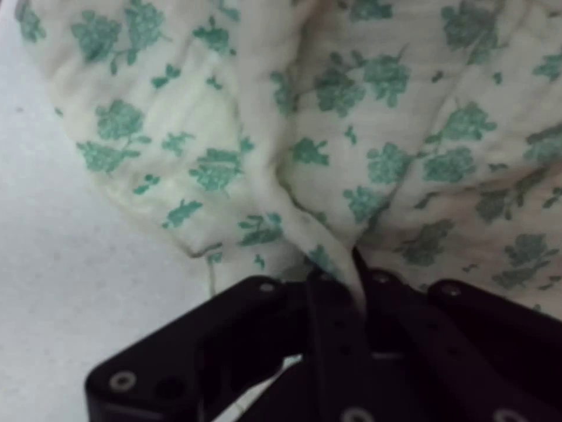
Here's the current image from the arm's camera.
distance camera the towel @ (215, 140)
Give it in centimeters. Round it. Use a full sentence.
The distance between the lens and the towel @ (215, 140) is 14cm.
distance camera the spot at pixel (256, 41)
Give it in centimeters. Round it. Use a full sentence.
The distance between the lens and the spot at pixel (256, 41) is 12cm.
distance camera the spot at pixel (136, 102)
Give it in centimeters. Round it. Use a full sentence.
The distance between the lens and the spot at pixel (136, 102) is 13cm.
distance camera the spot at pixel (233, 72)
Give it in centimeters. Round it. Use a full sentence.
The distance between the lens and the spot at pixel (233, 72) is 13cm.
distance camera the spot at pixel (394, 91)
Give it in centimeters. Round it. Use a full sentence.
The distance between the lens and the spot at pixel (394, 91) is 14cm.
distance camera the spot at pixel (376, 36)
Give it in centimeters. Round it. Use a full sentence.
The distance between the lens and the spot at pixel (376, 36) is 14cm.
